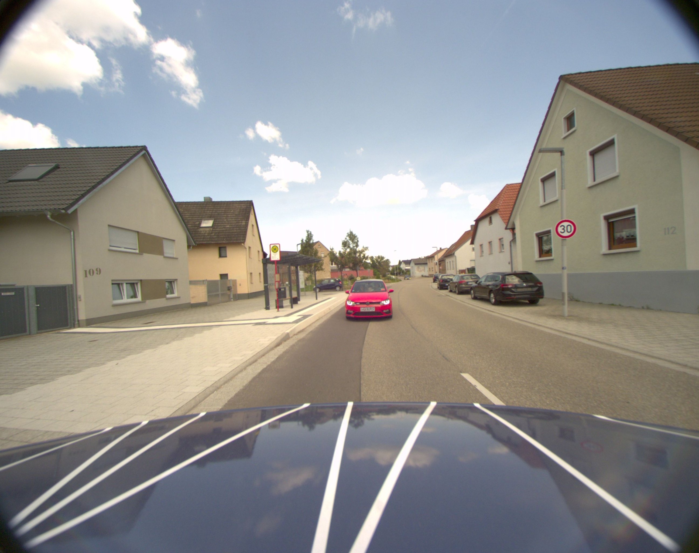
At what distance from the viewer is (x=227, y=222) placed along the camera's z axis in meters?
24.2

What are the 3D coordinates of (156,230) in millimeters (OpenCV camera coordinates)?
(-11287, -2810, 14252)

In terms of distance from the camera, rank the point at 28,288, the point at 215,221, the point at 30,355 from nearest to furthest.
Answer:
the point at 30,355 → the point at 28,288 → the point at 215,221

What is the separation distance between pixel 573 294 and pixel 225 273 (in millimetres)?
25005

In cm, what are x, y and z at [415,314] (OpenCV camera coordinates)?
(262, 141, 988)

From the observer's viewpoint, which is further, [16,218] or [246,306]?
[246,306]

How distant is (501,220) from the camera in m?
19.9

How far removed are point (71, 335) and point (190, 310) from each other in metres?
7.04

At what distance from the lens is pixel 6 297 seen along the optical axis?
830 centimetres

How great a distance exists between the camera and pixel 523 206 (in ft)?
46.6

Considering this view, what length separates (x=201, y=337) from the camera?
282 inches

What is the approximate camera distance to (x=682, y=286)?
718 cm

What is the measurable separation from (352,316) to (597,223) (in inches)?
409

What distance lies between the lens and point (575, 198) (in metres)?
10.6

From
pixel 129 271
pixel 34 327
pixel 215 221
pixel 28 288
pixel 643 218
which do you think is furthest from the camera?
pixel 215 221

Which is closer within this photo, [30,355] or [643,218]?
[30,355]

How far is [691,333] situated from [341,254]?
79.6ft

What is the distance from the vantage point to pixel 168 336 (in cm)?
777

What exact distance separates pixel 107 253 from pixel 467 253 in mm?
44637

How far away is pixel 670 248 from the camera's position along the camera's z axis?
7455 millimetres

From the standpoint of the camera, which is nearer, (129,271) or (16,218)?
(16,218)

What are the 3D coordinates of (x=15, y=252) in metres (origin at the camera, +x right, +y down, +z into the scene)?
(-13.41, -1.06, 9.82)

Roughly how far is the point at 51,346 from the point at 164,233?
8.84 m
